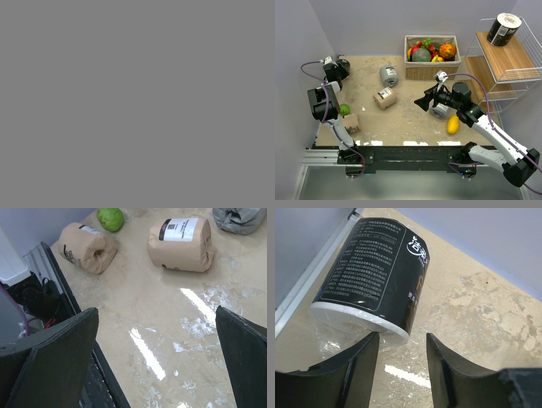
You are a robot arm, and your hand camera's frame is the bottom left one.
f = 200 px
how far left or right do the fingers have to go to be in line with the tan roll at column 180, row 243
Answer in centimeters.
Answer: 4.4 to the right
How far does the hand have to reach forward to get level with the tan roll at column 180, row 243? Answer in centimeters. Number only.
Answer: 22.9
